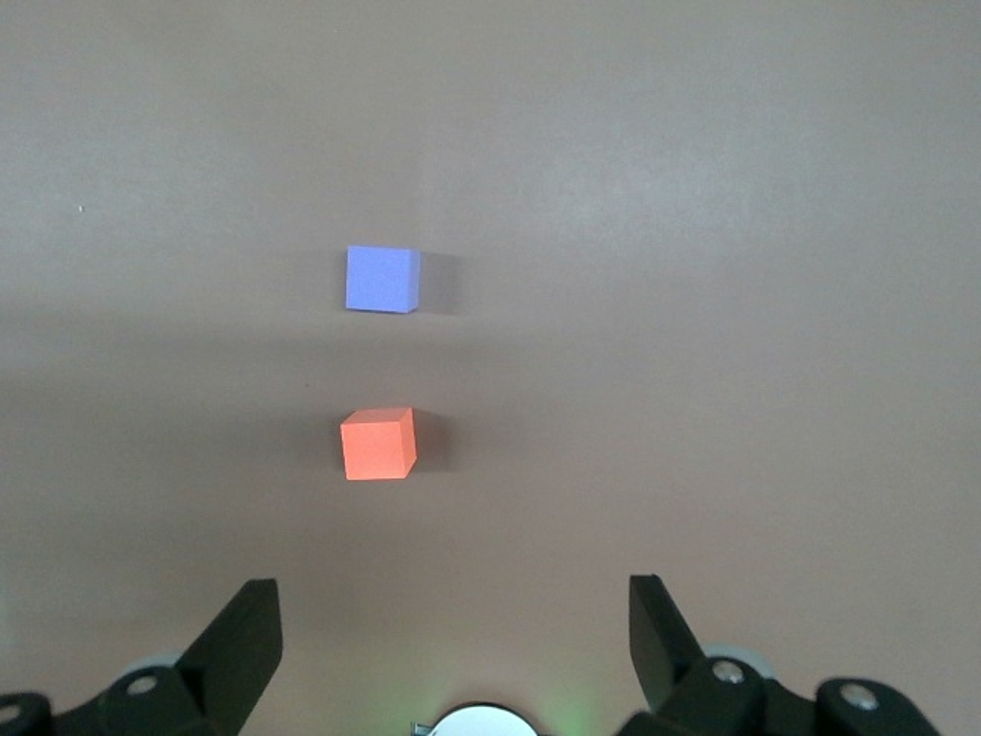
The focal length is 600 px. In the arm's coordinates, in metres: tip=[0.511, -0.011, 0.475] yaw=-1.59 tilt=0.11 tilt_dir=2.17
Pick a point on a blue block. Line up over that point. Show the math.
Blue block: pixel (383, 275)
Going straight down, the gripper lands at: (520, 345)
Error right in the image: about -0.128 m
Error up in the image: about 0.077 m
Image right, in the arm's axes = (cos(yaw), sin(yaw)) = (cos(-1.59), sin(-1.59)) = (-0.019, -1.000)
Image up, in the arm's axes = (-sin(yaw), cos(yaw)) = (1.000, -0.019)
Move = error right * image right + error up * image up = -0.128 * (-0.019, -1.000) + 0.077 * (1.000, -0.019) = (0.079, 0.127) m
Target = tip + move = (0.511, -0.011) + (0.079, 0.127) = (0.590, 0.116) m
Distance to move = sqrt(0.079^2 + 0.127^2) = 0.150 m
Lined up already (within 0.02 m)? 0.150 >= 0.02, so no
